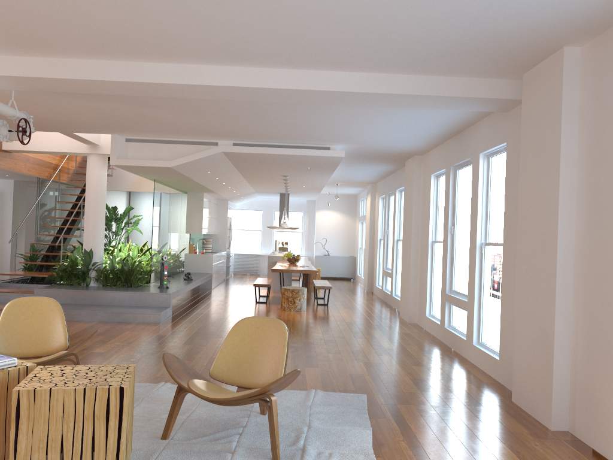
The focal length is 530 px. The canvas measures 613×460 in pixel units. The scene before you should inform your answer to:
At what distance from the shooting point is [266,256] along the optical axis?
17.7 meters

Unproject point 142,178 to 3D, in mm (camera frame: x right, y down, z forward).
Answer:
(-4042, -1264, 13106)

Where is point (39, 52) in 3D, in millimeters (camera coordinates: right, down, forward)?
(-2249, -1493, 4467)

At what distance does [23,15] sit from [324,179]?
7.82m

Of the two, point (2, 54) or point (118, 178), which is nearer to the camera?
point (2, 54)

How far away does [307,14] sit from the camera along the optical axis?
11.5 ft

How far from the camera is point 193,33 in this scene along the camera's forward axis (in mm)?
3913

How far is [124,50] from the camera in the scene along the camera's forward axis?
4322mm

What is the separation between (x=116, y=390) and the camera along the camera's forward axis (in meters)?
2.76

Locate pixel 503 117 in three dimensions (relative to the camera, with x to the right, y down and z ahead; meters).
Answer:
(1.96, -1.12, 5.28)

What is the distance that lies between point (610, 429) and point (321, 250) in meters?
13.9

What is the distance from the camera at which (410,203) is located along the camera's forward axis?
8.78m

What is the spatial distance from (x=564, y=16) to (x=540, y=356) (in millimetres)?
2429

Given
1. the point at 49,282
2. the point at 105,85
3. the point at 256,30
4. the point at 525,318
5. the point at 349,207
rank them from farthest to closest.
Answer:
the point at 349,207
the point at 49,282
the point at 105,85
the point at 525,318
the point at 256,30

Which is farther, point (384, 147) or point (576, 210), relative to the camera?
point (384, 147)

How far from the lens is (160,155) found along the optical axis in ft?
25.8

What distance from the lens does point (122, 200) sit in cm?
1317

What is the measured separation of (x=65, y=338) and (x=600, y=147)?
429cm

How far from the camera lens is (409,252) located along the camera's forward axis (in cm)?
868

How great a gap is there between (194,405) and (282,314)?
4936 mm

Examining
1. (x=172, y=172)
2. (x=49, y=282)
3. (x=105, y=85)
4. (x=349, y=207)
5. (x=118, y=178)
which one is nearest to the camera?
(x=105, y=85)

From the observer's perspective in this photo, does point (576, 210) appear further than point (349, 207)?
No

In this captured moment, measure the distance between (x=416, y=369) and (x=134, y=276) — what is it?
18.2 feet
